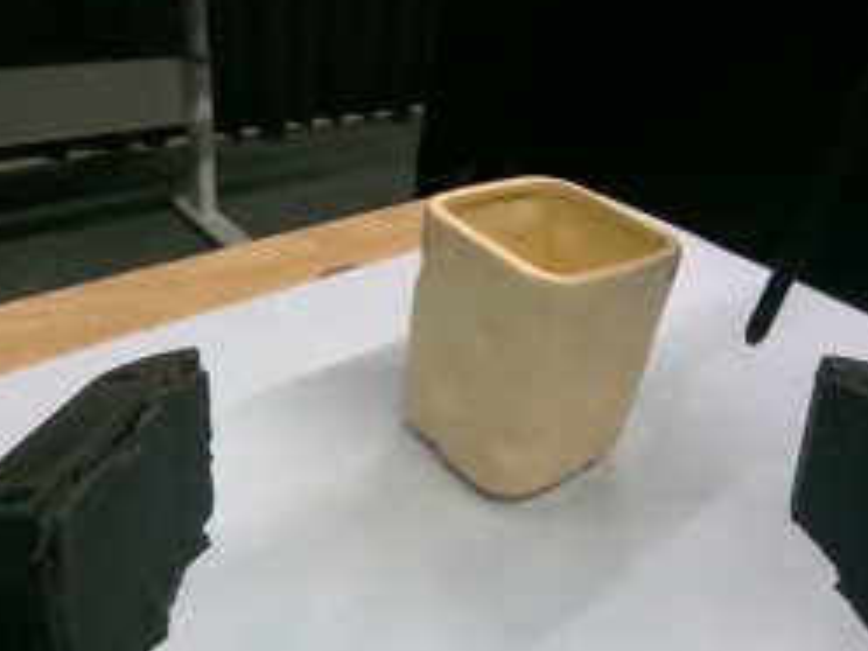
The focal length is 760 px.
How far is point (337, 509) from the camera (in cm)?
31.1
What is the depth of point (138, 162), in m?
2.102
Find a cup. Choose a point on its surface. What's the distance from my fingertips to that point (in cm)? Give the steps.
Where the fingertips would meet: at (499, 422), depth ≈ 11.4 cm
Cup: at (523, 327), depth ≈ 27.2 cm
Forward = object depth - fingertip depth = 27.2 - 11.4 = 15.8 cm
Right of the fingertips ≈ 2.2 cm
Down from the fingertips ≈ -2.3 cm
Total distance = sqrt(forward^2 + right^2 + down^2) = sqrt(15.8^2 + 2.2^2 + (-2.3)^2) = 16.1 cm
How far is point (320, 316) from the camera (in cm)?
42.9
